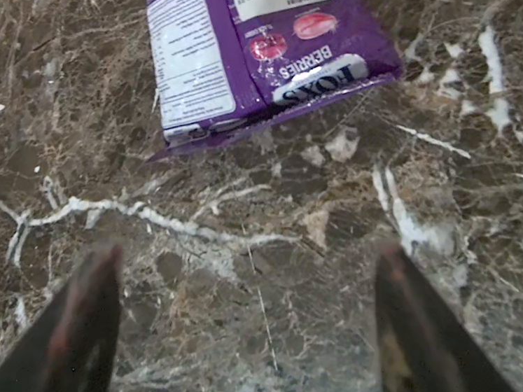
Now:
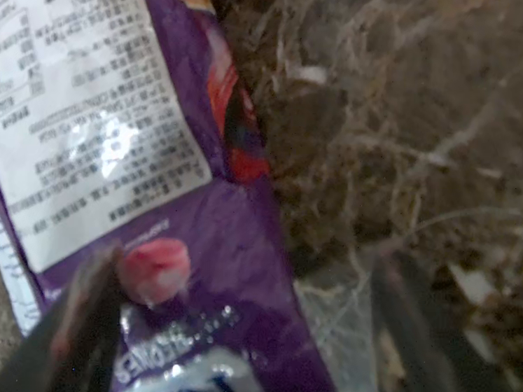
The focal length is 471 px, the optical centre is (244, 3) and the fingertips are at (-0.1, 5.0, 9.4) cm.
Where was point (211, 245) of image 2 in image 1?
[344, 14]
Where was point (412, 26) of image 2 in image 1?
out of view
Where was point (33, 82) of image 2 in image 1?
out of view
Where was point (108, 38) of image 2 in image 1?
out of view
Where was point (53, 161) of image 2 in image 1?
out of view
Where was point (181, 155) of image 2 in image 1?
out of view
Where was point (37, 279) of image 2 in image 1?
[237, 29]
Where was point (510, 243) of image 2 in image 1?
[472, 30]
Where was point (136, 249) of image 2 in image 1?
[304, 14]
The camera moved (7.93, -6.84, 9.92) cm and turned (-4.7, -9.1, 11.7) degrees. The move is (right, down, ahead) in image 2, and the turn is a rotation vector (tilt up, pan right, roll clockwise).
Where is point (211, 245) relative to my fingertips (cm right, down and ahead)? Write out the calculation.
In image 1: (344, 14)
Lens distortion: small
Corrected for the turn = (344, 14) rotated by (4.7, 9.1, -11.7) degrees = (422, -54)
Shift in y = -54 - 245 = -299 px
Pixels from centre = -54 - 3 = -57 px
Depth = (focal length * move down - pixels from centre * move ahead) / shift = (471 * (-6.84) - (-57) * 9.92) / (-299) = (-3221.64 - (-565.44)) / (-299) = -2656.2 / (-299) = 8.9 cm
Right of the camera ≈ -0.6 cm
Down from the camera ≈ 4.3 cm
Offset = (right, down, depth) - fingertips = (-0.6, 4.3, 8.9) - (-0.1, 5.0, 9.4) = (-0.5, -0.7, -0.5) cm
If I closed now, would that point be between the fingertips? yes
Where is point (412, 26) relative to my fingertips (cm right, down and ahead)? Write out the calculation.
In image 1: out of view, so can't triangulate
Depth ≈ 9.7 cm
Right of the camera = (x - centre x) * depth / focal length = (412 - 244) * 9.7 / 471 = 3.5 cm
Down from the camera = (y - centre y) * depth / focal length = (26 - 3) * 9.7 / 471 = 0.5 cm
Offset = (right, down, depth) - fingertips = (3.5, 0.5, 9.7) - (-0.1, 5.0, 9.4) = (3.6, -4.5, 0.3) cm
If I closed now, would that point be between the fingertips? no
